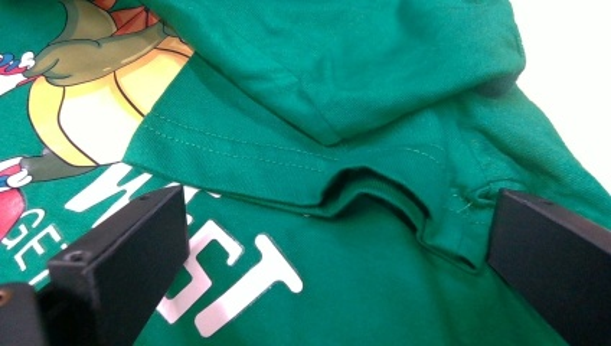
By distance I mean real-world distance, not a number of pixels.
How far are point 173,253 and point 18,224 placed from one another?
0.215 feet

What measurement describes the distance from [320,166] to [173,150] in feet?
0.169

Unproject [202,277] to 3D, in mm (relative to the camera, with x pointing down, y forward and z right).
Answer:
(31, 91, -30)

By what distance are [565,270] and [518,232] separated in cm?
1.2

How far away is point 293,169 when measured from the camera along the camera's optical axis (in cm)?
10.6

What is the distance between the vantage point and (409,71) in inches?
3.94

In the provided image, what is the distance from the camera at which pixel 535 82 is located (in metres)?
0.131

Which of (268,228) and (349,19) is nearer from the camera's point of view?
(268,228)

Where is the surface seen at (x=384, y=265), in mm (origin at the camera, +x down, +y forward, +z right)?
(27, 91, 23)

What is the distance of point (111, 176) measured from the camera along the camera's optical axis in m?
0.108

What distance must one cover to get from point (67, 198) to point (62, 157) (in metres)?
0.017

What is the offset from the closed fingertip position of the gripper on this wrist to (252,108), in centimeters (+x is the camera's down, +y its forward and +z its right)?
(-3.0, 0.3, -2.8)

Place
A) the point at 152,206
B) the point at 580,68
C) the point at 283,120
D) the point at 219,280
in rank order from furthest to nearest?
1. the point at 580,68
2. the point at 283,120
3. the point at 219,280
4. the point at 152,206

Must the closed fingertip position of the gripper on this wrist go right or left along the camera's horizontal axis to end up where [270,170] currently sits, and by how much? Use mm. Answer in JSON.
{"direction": "left", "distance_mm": 21}

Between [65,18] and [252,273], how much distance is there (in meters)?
0.150

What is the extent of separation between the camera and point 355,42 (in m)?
0.116

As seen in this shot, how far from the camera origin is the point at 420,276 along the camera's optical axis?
0.286 ft

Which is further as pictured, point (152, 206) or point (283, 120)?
point (283, 120)

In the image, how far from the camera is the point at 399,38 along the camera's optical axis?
11.1 centimetres

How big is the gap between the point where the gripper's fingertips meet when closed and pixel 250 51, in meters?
0.060

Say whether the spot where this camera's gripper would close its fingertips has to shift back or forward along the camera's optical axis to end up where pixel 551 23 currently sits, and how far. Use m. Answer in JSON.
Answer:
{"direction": "forward", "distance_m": 0.036}

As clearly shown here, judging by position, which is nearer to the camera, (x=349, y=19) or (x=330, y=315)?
(x=330, y=315)

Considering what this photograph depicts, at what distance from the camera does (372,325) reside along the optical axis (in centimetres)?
8.6

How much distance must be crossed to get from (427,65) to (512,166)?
3.9 cm

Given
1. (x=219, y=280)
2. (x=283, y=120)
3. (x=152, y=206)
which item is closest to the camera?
(x=152, y=206)

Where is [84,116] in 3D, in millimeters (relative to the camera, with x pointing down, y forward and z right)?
(-22, 120, -86)

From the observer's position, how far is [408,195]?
8.8 centimetres
